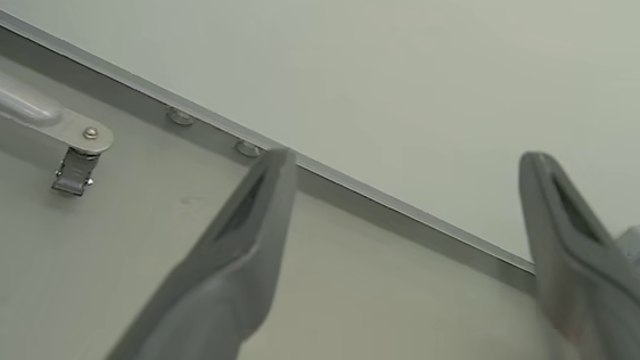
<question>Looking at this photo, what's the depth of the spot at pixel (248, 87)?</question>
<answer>I'd estimate 73.0 cm.</answer>
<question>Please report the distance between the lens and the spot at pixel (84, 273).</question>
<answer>Close to 55.6 cm.</answer>
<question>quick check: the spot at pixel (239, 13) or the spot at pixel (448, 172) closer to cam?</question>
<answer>I'd say the spot at pixel (239, 13).</answer>
